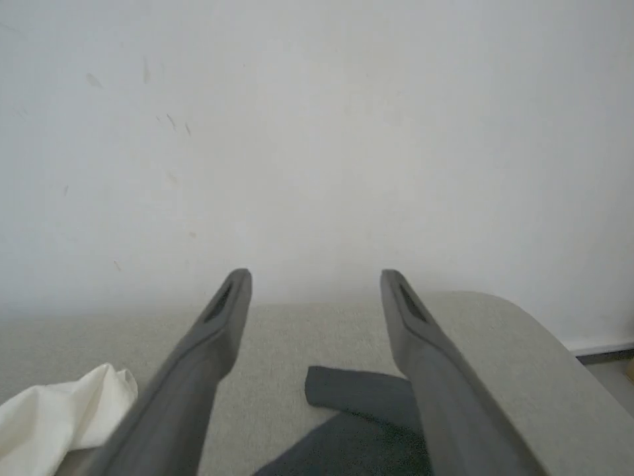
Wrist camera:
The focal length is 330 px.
the surface at (36, 69) depth from viewpoint:
0.35 m
the surface at (296, 126) depth from viewpoint:
0.41 m
the surface at (385, 147) depth from viewpoint:
0.44 m
the surface at (61, 249) depth from viewpoint:
0.48 m
the surface at (392, 82) depth from viewpoint:
0.40 m
the surface at (70, 370) depth from viewpoint:
0.31 m
